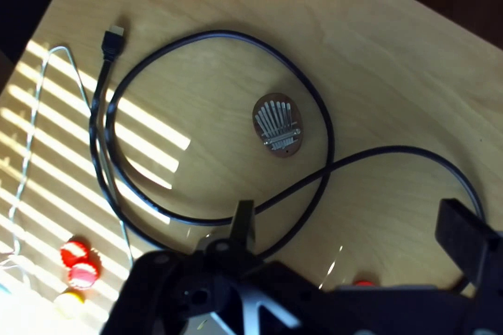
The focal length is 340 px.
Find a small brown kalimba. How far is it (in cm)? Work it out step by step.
Location: (278, 124)
Edges: (270, 93), (286, 157)
Size in pixels = √((286 - 270)² + (157 - 93)²) = 66 px
Physical size ≈ 6.9 cm
Distance = focal length · physical size / size in pixels = 340 · 6.9 / 66 = 35.5 cm
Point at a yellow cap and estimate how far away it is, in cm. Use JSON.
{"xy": [69, 303], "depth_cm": 40.0}
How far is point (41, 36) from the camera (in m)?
0.40
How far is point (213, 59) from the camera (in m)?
0.38
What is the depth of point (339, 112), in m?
0.37
